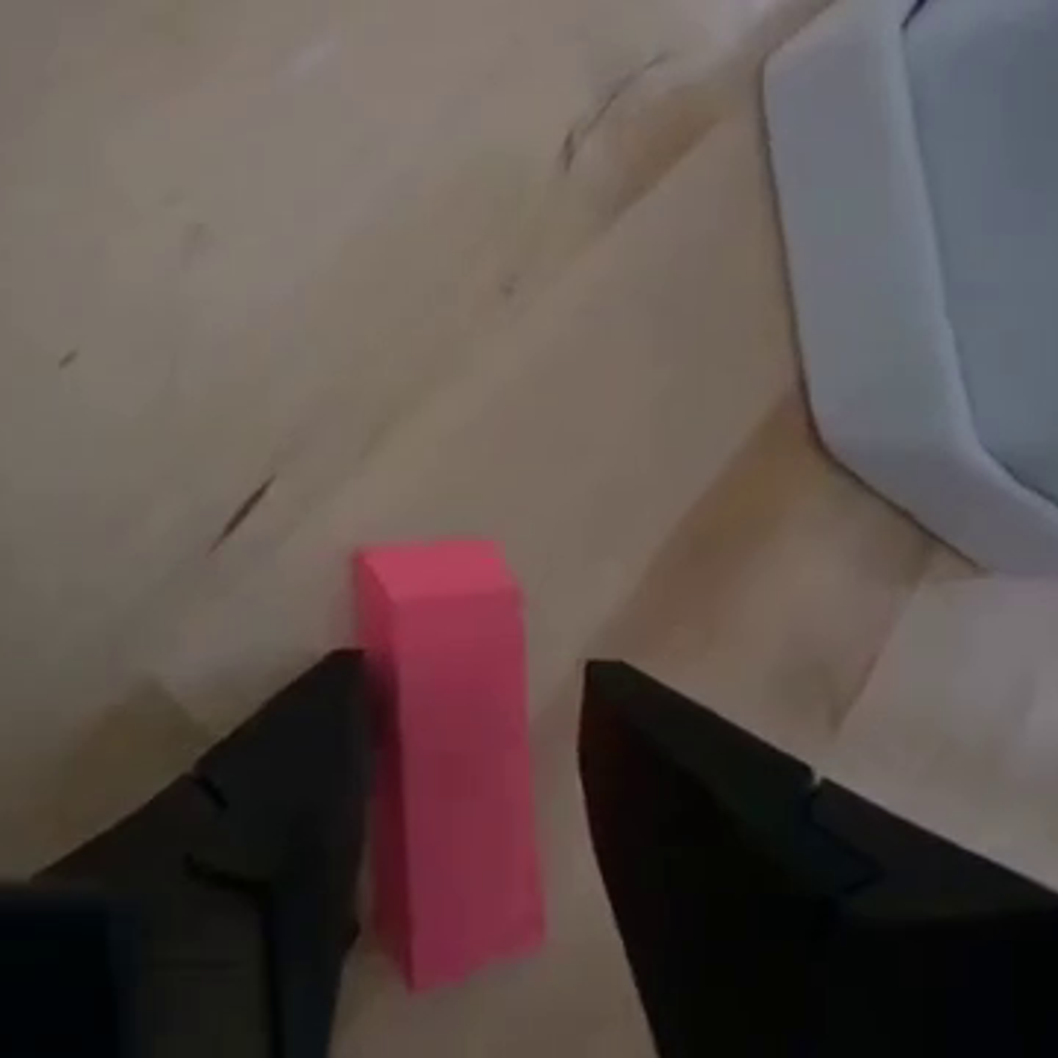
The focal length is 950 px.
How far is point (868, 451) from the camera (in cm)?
16.1
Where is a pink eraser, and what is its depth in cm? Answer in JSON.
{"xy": [436, 589], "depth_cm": 10.9}
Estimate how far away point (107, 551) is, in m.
0.10
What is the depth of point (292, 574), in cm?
11.1
